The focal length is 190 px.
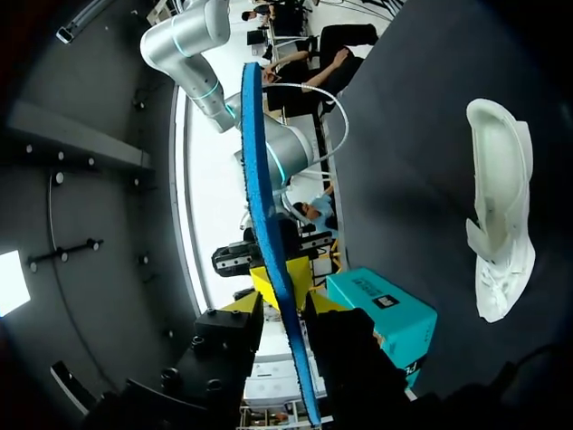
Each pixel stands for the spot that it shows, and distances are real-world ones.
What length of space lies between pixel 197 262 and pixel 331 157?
3.04 m

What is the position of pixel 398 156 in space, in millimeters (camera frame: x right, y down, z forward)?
(277, -147, 399)

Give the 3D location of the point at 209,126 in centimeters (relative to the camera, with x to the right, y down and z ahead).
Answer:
(-139.8, -162.8, 302.8)

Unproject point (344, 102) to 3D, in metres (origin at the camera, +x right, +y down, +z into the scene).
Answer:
(0.223, -0.434, 0.624)

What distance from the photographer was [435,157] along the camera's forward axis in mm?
278

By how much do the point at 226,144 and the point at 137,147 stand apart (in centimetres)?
169.1

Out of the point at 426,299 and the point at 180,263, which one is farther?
the point at 180,263

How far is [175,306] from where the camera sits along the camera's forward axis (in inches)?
107.35

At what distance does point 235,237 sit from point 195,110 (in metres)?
2.57

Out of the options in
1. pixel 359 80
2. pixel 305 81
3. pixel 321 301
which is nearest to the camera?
pixel 321 301

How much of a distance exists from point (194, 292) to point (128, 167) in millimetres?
2280

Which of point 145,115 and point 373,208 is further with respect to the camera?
point 145,115

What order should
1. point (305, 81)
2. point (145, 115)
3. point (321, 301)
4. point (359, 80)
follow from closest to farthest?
1. point (321, 301)
2. point (359, 80)
3. point (305, 81)
4. point (145, 115)

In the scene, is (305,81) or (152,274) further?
(152,274)

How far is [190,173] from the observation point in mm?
3059

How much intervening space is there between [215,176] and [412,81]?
319.0 centimetres

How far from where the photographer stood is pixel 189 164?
3.05 metres

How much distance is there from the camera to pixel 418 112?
0.946ft

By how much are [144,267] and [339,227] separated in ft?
10.19

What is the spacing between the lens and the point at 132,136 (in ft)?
7.48

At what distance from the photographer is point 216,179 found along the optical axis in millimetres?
3074

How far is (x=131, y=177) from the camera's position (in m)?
2.35

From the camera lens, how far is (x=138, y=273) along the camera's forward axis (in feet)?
7.31
